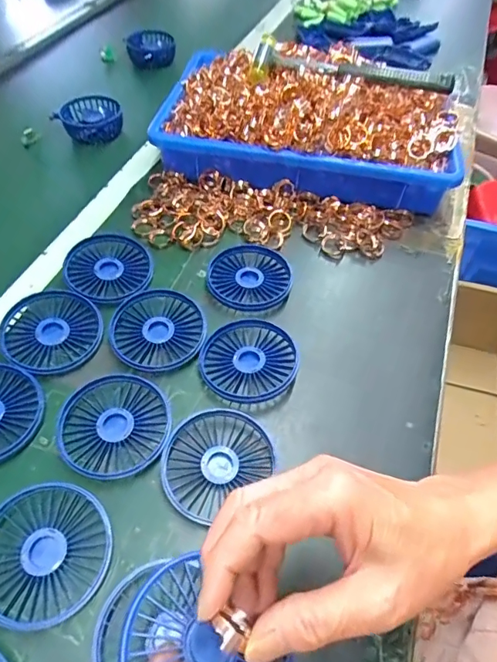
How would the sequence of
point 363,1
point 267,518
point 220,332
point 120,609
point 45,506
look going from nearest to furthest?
point 267,518 < point 120,609 < point 45,506 < point 220,332 < point 363,1

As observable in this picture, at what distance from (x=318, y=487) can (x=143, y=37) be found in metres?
0.90

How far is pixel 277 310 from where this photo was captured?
18.70 inches

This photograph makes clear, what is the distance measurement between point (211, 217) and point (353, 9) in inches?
26.03

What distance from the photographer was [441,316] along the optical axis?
1.547 ft

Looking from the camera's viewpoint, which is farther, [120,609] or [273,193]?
[273,193]

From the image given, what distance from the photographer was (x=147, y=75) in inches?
32.93

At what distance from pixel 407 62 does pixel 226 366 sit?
2.320 ft

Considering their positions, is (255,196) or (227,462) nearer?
(227,462)

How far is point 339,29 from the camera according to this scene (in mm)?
853

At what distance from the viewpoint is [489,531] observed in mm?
236

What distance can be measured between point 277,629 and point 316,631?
1.7 centimetres

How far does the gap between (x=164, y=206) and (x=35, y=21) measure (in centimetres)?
99.1

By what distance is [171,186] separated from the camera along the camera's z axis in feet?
1.82

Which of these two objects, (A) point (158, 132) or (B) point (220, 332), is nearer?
(B) point (220, 332)

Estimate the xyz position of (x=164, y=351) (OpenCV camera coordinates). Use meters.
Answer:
(-0.076, 0.019, 0.418)

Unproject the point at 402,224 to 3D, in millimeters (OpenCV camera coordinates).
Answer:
(181, -126, 541)

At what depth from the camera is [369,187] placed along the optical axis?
0.53 meters

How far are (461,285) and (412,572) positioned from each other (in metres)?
0.68

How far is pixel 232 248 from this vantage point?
0.50 meters

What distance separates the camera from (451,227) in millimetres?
547

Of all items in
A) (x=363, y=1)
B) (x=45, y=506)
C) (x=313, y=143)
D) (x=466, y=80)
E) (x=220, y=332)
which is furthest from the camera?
(x=363, y=1)

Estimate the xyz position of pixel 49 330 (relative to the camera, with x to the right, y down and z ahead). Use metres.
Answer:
(-0.185, 0.000, 0.427)
